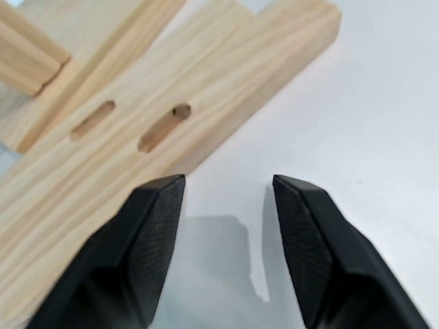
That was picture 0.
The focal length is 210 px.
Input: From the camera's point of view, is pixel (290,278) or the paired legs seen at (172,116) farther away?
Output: the paired legs seen at (172,116)
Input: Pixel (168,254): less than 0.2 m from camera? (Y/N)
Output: Y
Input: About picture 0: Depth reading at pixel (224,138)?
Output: around 0.116 m
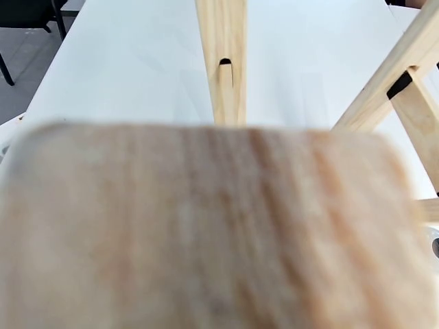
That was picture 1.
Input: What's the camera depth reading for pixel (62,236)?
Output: around 0.065 m
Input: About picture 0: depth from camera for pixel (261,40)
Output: around 0.111 m
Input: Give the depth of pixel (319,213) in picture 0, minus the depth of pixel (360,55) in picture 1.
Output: -0.346 m
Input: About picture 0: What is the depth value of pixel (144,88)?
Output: around 0.116 m
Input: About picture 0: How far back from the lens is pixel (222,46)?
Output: around 0.115 m
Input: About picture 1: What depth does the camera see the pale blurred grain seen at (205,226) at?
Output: around 0.068 m
